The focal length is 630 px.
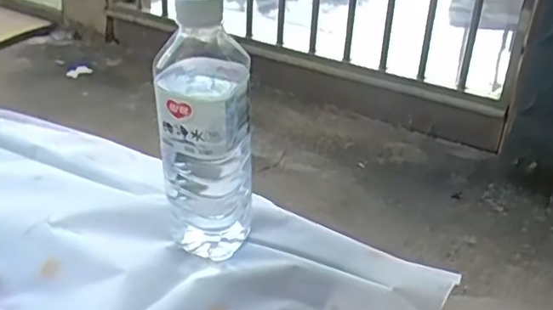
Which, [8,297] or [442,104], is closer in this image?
[8,297]

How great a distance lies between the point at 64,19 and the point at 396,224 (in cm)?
164.9

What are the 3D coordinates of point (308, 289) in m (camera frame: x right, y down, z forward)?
(0.024, 0.101, 0.470)

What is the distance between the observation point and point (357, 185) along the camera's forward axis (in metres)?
1.563

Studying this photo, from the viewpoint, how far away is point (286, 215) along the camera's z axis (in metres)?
0.545

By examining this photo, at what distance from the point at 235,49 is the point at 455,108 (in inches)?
51.62

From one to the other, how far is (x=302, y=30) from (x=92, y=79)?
77.7 cm

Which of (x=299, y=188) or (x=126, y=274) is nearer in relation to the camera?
(x=126, y=274)

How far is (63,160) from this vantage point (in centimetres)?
61.1

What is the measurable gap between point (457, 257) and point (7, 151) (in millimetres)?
999

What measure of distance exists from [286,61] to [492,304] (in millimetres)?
1010

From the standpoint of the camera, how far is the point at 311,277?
478 millimetres

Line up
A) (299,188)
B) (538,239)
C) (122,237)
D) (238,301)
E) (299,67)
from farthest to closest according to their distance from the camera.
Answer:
(299,67), (299,188), (538,239), (122,237), (238,301)

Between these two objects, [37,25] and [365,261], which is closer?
[365,261]

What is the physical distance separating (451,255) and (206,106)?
1.051 metres

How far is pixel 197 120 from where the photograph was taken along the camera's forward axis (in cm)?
43.3

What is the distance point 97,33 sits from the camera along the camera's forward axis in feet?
7.681

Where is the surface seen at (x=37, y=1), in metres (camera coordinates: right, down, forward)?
(-0.955, -0.615, 2.516)

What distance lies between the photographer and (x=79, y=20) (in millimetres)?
2365

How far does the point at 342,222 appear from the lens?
1.441 metres

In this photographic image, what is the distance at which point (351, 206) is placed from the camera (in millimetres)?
1482

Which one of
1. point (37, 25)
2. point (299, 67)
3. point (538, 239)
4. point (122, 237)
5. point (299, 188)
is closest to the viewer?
point (122, 237)

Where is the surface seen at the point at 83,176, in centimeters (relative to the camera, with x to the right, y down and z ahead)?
(-17.9, 2.0, 58.5)
